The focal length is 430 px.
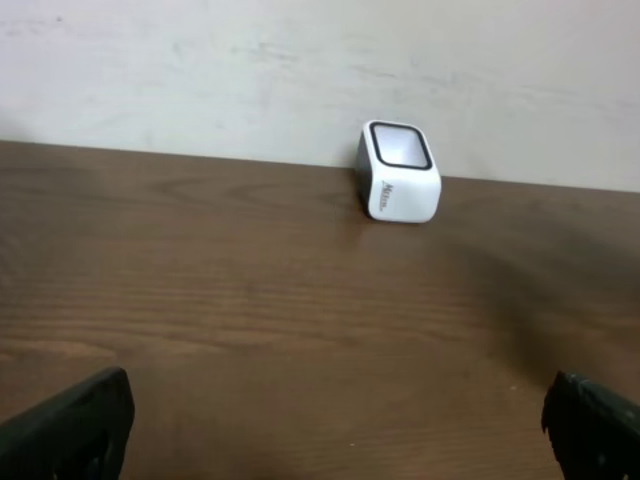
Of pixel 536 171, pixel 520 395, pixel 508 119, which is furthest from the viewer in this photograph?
pixel 536 171

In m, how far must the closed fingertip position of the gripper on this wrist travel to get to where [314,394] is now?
0.218

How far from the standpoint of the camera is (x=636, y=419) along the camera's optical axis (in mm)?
67

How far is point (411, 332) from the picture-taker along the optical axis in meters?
0.368

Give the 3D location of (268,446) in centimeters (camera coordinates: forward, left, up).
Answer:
(26.2, 3.1, -12.5)

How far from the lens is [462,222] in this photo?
22.23 inches

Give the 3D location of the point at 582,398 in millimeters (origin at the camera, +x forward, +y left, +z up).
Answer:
(79, -50, -30)

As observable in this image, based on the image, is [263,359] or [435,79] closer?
[263,359]

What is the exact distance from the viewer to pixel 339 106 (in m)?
0.593

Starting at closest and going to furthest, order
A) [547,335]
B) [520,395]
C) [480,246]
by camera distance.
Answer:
[520,395] < [547,335] < [480,246]

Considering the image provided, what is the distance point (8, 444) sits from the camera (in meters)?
0.065

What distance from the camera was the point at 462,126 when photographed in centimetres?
64.4

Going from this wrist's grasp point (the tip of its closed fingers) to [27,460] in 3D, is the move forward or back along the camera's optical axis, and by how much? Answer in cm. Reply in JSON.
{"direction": "back", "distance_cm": 2.7}

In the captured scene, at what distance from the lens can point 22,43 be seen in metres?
0.491

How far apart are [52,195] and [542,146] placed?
689 mm

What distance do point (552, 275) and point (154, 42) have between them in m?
0.537

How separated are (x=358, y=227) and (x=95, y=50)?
0.366 m

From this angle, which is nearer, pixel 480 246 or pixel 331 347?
pixel 331 347

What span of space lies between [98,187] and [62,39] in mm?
173

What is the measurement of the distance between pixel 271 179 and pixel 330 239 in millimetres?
148

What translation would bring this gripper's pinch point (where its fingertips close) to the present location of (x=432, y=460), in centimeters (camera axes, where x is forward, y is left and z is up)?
(17.5, -6.9, -10.6)

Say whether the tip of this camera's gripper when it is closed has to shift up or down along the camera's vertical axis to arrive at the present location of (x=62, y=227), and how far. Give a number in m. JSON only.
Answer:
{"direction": "up", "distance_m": 0.046}

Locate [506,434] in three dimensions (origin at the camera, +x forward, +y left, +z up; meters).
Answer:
(0.295, -0.130, -0.136)

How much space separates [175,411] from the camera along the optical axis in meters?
0.273

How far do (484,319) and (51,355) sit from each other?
350 mm

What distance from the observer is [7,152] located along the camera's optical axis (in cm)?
51.8
